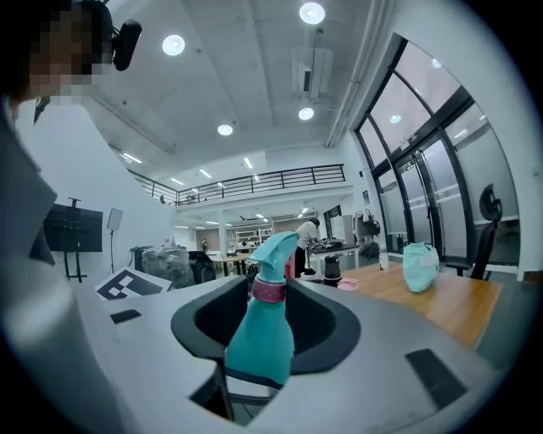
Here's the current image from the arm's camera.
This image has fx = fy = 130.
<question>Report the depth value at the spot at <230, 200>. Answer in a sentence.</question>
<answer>The spot at <230, 200> sits about 4.65 meters away.</answer>
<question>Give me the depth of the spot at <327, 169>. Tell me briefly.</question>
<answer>Looks like 4.51 meters.</answer>
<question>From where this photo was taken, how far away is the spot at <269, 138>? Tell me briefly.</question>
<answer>About 4.47 meters.</answer>
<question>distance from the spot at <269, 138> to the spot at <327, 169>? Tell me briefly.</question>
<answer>About 2.51 meters apart.</answer>
